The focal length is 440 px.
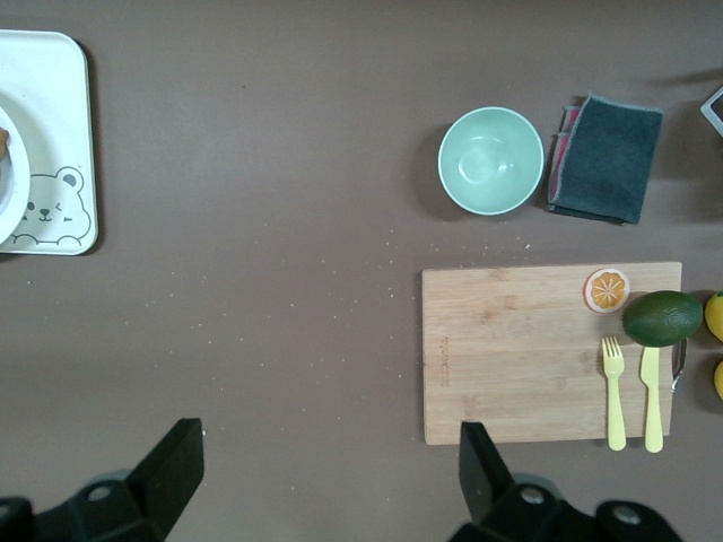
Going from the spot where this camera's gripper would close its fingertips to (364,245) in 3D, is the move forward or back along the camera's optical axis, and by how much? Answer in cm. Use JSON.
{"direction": "forward", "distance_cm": 40.1}

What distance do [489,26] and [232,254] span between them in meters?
0.427

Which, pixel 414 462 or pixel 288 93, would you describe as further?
pixel 414 462

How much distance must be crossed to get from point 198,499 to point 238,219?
405 millimetres

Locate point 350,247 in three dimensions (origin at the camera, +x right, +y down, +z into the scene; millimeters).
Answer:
(-18, -32, 565)

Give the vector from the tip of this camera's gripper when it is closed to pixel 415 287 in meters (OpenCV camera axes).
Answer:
(0.077, -0.041, 0.408)

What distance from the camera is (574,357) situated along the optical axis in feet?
1.863

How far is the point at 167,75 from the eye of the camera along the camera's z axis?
0.537 meters

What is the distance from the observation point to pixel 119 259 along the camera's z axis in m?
0.571

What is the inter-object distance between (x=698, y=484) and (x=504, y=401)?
1.020 feet

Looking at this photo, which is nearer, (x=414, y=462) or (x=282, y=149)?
(x=282, y=149)

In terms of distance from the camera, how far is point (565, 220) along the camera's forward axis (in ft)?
1.829

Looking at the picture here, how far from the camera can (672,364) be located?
1.887 feet

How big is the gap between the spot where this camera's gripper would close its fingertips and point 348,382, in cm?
43.8

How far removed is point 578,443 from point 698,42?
1.743ft

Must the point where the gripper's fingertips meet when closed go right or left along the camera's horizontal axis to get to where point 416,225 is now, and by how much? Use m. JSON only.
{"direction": "right", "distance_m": 0.077}

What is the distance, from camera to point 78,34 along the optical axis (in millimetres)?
532

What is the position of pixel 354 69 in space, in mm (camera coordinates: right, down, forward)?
(-13, -250, 534)

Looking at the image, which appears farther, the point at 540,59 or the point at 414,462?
the point at 414,462

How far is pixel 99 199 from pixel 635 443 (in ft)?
2.596

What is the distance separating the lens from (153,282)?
57.5 centimetres

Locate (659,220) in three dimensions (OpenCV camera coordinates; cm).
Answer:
(37.8, -6.7, 55.6)

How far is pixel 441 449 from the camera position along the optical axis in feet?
1.985

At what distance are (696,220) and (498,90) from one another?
1.000ft

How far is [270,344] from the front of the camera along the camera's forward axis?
58.6 cm
